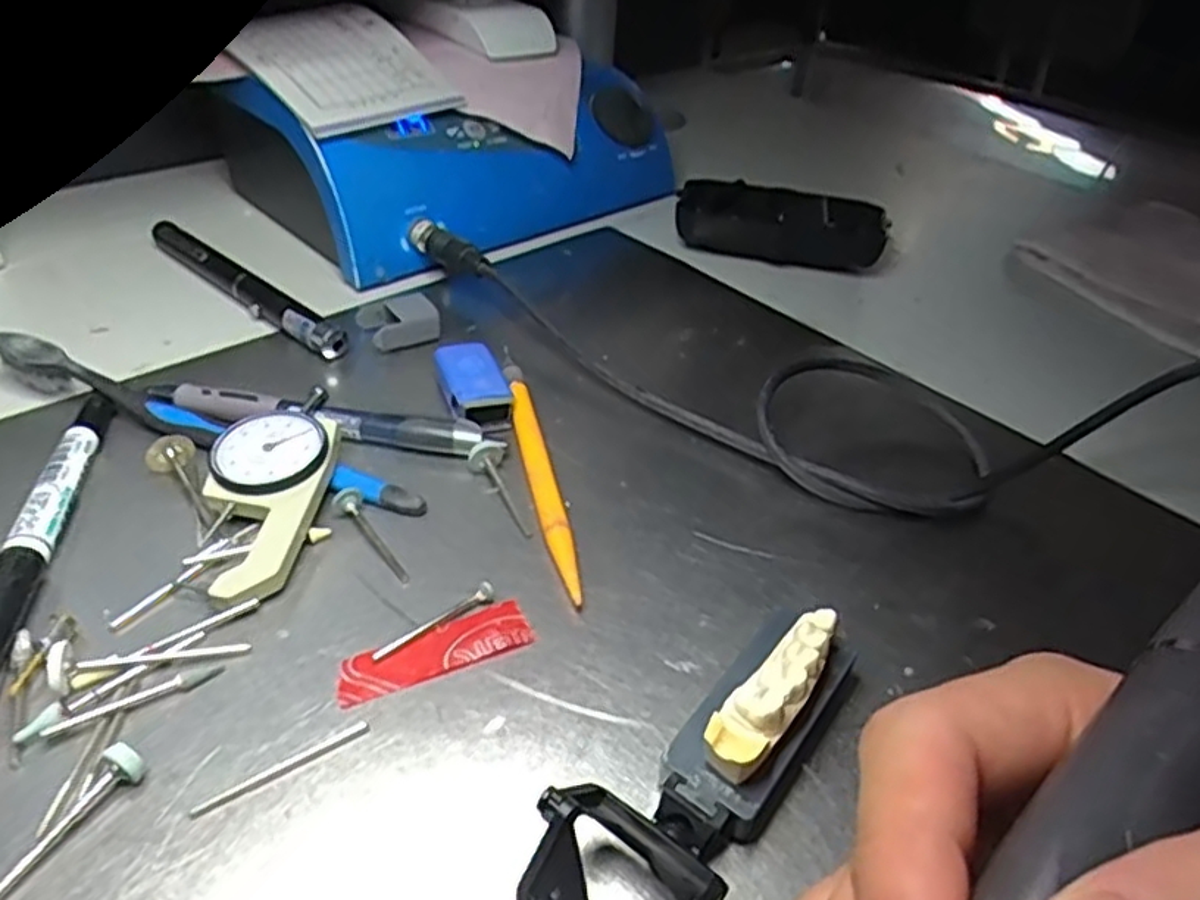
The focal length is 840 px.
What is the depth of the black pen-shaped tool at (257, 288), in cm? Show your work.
Edges: (152, 231), (345, 352)
Real size across the line of sight: about 10.5 cm
Size in the image = sqrt((345 - 152)^2 + (352 - 231)^2) = 228 px
Depth = focal length * real size / size in the image = 840 * 10.5 / 228 = 38.7 cm
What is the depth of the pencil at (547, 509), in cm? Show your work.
Edges: (515, 379), (577, 609)
Real size across the line of sight: about 8.3 cm
Size in the image = sqrt((577 - 515)^2 + (609 - 379)^2) = 238 px
Depth = focal length * real size / size in the image = 840 * 8.3 / 238 = 29.3 cm
